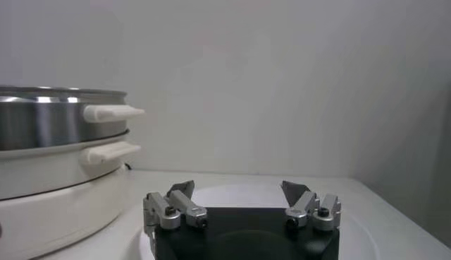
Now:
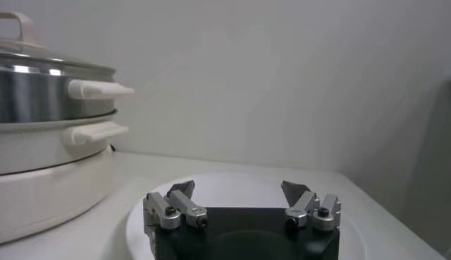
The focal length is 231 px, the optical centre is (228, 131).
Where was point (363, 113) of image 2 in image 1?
[371, 116]
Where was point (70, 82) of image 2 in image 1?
[86, 107]
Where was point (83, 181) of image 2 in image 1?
[100, 198]
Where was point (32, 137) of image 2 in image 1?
[53, 159]
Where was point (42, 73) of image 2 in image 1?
[61, 101]
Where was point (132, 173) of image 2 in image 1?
[146, 190]
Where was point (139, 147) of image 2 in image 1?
[152, 164]
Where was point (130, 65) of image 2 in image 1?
[140, 87]
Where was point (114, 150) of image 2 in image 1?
[130, 169]
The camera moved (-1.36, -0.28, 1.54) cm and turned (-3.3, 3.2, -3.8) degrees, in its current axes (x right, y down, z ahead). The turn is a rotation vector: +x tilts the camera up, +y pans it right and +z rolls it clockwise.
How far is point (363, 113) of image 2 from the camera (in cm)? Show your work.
Same point in image 1: (371, 116)
Lens distortion: small
Without the rotation = (371, 116) rotated by (3.3, -3.2, 3.8) degrees = (355, 112)
Parallax in x = 355 − 363 = -8 px, too small to triangulate
Estimated depth ≈ 61.5 cm
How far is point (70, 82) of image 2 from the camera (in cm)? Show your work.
Same point in image 1: (86, 107)
Lens distortion: small
Without the rotation = (86, 107) rotated by (3.3, -3.2, 3.8) degrees = (69, 82)
Parallax in x = 69 − 70 = -1 px, too small to triangulate
Estimated depth ≈ 28.5 cm
